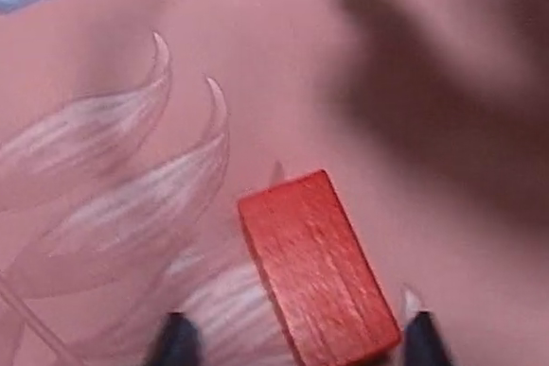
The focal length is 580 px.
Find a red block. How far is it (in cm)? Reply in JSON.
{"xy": [310, 261], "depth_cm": 11.2}
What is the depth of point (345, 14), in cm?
15.4
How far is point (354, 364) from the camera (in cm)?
10.9
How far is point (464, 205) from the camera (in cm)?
14.1
